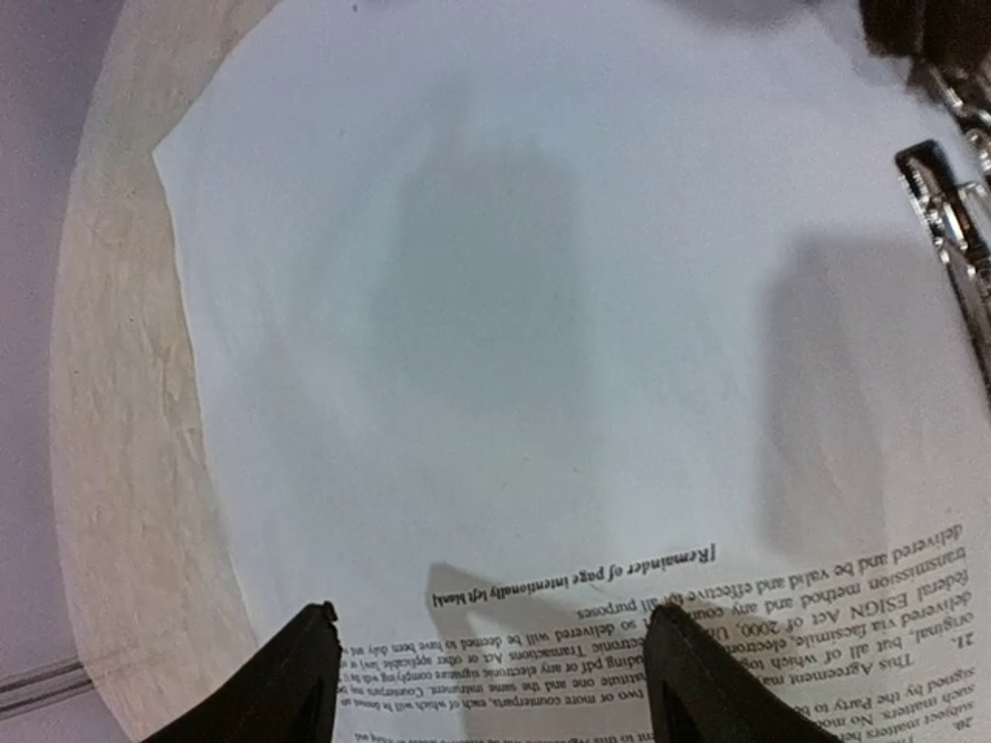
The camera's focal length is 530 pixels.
Question: A card covers exactly one half of the image, right or left. Which half must it be if the metal clip @ (923, 166) is hidden?
1. right
2. left
Answer: 1

Question: Was the camera aimed too far right to have the metal clip @ (923, 166) centred?
1. no
2. yes
Answer: 1

